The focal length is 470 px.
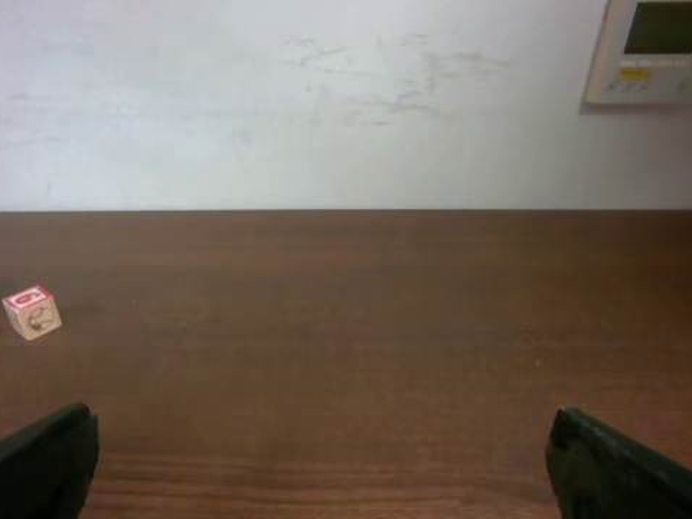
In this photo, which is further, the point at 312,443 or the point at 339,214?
the point at 339,214

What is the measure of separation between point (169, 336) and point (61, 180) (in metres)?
0.35

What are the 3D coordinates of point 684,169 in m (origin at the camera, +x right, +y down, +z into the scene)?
(0.444, -0.119, 0.635)

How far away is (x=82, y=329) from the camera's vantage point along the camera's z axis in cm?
38.8

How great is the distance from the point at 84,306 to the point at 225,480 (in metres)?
0.24

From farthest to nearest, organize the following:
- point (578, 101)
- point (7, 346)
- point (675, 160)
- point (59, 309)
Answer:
point (675, 160) > point (578, 101) > point (59, 309) > point (7, 346)

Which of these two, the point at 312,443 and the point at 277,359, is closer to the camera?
the point at 312,443

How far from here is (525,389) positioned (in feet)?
1.14

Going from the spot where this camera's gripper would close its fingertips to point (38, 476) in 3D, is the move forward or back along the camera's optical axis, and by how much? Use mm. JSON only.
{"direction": "back", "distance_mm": 21}

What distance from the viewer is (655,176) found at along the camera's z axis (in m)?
0.64

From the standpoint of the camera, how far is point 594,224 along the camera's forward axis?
24.21 inches

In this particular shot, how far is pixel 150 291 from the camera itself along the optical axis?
0.44 m

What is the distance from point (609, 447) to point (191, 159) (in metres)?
0.59

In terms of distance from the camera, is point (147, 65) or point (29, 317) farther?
point (147, 65)

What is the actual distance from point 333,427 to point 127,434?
13.5cm

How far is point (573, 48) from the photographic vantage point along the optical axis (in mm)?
550

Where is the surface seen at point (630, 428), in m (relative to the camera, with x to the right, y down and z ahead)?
(0.189, 0.113, 0.320)

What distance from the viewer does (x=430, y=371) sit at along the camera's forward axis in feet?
1.19

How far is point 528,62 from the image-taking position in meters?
0.56

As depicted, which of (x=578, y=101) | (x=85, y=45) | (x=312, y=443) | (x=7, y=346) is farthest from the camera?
(x=578, y=101)

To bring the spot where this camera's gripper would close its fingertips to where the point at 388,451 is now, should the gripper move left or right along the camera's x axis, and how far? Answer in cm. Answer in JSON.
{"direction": "right", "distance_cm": 3.2}

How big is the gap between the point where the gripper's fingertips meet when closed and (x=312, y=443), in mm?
220

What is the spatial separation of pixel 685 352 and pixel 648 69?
350 mm

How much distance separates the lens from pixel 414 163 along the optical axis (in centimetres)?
60.8

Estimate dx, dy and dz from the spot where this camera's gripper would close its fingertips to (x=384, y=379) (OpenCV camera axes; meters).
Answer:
(0.033, 0.055, 0.257)

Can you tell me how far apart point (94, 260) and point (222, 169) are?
0.19 m

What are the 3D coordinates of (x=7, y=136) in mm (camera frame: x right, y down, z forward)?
(-424, -155, 558)
